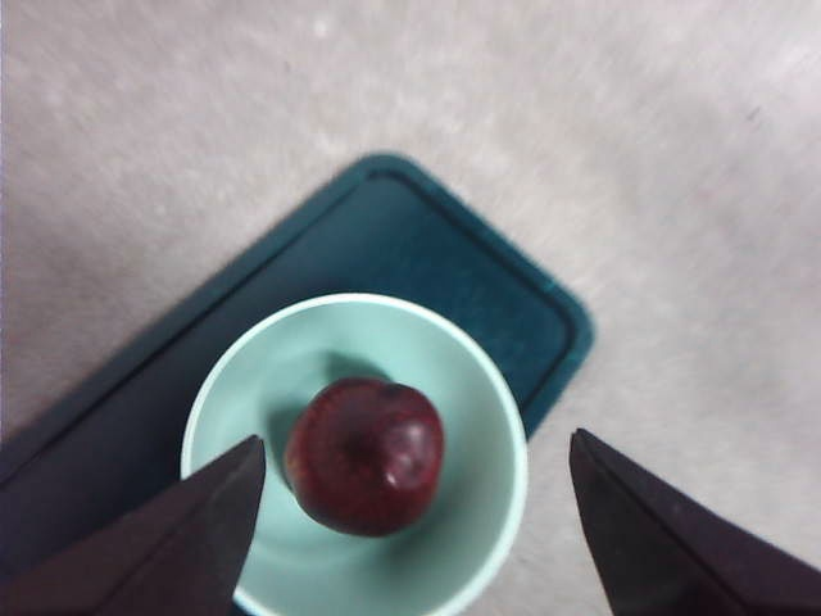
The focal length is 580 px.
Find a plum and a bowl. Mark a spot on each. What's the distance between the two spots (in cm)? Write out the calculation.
Plum: at (364, 456), depth ≈ 20.6 cm
Bowl: at (488, 384), depth ≈ 23.8 cm
Difference across the image ≈ 5.2 cm
Depth difference = 23.8 - 20.6 = 3.2 cm
Total distance = sqrt(difference across the image^2 + depth difference^2) = sqrt(5.2^2 + 3.2^2) = 6.1 cm
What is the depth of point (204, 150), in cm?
31.4
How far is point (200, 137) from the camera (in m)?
0.317
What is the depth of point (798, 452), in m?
0.324
